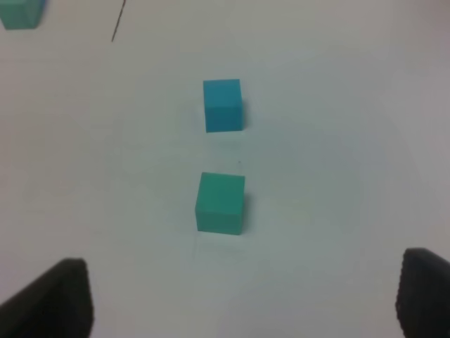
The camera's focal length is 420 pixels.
> Which side of the photo, top or bottom, should a crop start from so that the blue block at pixel (223, 110) disappears before the teal-green cube at pixel (219, 207)?
Top
> Measuring in pixels up from the bottom edge of the photo, is the blue block at pixel (223, 110) at a greater height than the teal-green cube at pixel (219, 207)?
Yes
